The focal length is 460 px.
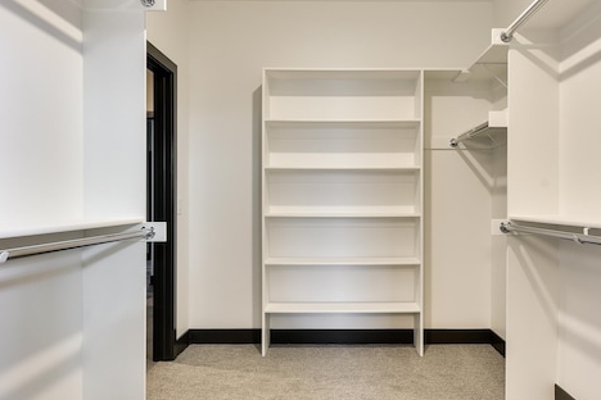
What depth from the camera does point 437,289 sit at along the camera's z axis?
325 centimetres

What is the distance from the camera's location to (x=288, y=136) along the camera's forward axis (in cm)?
328

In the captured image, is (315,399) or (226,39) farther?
(226,39)

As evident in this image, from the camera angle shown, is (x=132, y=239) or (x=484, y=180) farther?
(x=484, y=180)

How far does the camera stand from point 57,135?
1814mm

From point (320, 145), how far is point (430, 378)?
1683mm

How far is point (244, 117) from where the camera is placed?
132 inches

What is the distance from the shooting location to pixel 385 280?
3.27 m

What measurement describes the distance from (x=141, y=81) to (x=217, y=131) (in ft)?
4.81

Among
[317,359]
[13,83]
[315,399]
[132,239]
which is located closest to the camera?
[13,83]

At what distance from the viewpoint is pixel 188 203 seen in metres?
3.37

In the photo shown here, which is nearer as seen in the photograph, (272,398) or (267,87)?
(272,398)

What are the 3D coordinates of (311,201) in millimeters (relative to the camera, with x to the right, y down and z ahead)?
(84, 15, 3295)

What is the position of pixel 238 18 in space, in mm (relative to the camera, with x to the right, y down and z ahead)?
(-431, -1285, 3360)

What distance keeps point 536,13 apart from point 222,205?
7.49ft

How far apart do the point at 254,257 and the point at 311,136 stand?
95 centimetres

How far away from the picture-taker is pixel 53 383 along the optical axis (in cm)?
179

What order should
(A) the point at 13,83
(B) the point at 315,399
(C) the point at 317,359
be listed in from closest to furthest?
1. (A) the point at 13,83
2. (B) the point at 315,399
3. (C) the point at 317,359

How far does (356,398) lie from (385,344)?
938 mm

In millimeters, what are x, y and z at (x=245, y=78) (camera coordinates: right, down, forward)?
(-378, -861, 3359)

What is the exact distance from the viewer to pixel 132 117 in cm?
192

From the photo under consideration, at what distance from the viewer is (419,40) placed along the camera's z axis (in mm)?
3248

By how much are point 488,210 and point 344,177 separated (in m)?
1.06
